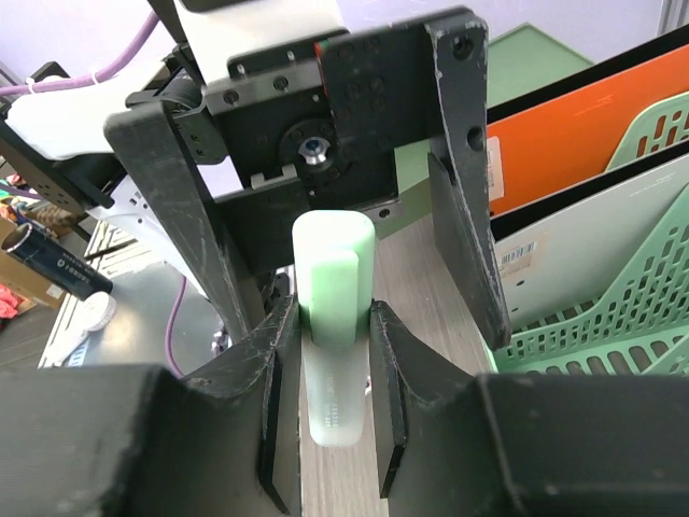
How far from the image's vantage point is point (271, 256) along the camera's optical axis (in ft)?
0.676

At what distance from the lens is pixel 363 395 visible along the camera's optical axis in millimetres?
166

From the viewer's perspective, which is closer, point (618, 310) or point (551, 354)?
point (618, 310)

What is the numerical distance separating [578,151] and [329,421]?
33.4 centimetres

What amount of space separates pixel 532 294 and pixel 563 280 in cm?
3.1

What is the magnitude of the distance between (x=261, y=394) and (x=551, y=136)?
36.2 centimetres

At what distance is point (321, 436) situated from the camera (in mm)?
180

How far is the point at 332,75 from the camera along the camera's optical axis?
0.159m

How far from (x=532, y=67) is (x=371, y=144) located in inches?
17.25

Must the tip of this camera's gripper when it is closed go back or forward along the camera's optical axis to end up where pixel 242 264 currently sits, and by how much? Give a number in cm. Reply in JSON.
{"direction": "forward", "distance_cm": 3.1}

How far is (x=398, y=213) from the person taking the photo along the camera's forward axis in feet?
0.715

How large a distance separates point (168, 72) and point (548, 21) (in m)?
0.643

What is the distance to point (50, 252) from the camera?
2.625 feet

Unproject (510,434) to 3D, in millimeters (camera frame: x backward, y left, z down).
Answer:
(-32, -13, 13)

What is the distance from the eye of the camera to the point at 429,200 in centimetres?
51.2

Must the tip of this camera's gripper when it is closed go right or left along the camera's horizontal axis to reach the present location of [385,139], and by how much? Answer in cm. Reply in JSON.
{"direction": "right", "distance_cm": 2.0}

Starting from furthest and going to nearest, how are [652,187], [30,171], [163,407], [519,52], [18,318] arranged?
[18,318] → [519,52] → [30,171] → [652,187] → [163,407]

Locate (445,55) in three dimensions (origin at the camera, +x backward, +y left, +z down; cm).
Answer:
(-14.8, -3.5, -7.1)

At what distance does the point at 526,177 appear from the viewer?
385 mm

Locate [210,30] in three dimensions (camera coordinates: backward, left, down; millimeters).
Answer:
(-152, 49, -83)

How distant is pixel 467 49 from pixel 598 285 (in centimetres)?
38.1

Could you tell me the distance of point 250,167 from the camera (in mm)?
187

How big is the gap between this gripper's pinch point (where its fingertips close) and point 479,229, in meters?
0.062

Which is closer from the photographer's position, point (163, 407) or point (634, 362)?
point (163, 407)

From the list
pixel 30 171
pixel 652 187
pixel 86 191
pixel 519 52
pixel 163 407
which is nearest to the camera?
pixel 163 407

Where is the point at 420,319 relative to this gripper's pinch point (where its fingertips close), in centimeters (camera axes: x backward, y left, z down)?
(-46.5, -11.1, 7.1)
